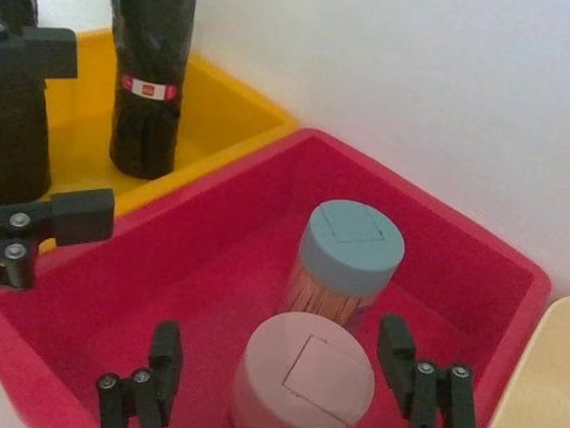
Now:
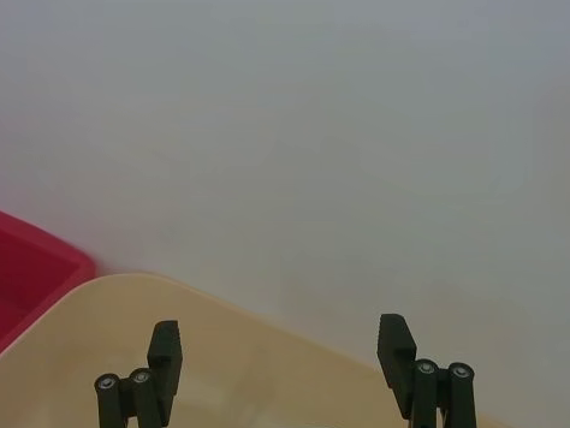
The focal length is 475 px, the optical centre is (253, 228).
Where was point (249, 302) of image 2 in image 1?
out of view
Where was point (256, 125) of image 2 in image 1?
out of view
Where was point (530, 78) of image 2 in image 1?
out of view
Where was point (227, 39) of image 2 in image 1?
out of view
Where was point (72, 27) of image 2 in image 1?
out of view
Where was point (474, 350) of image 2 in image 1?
out of view
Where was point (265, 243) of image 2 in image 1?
out of view
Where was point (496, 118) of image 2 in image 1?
out of view
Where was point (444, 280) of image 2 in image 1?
out of view
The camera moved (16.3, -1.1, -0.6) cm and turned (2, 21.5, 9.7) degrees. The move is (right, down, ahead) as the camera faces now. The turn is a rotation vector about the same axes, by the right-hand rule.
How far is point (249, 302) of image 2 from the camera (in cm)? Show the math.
Same point in image 1: out of view, so can't triangulate
Estimated depth: about 28.3 cm
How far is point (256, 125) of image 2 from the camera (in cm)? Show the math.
Same point in image 1: out of view, so can't triangulate
Estimated depth: about 22.2 cm
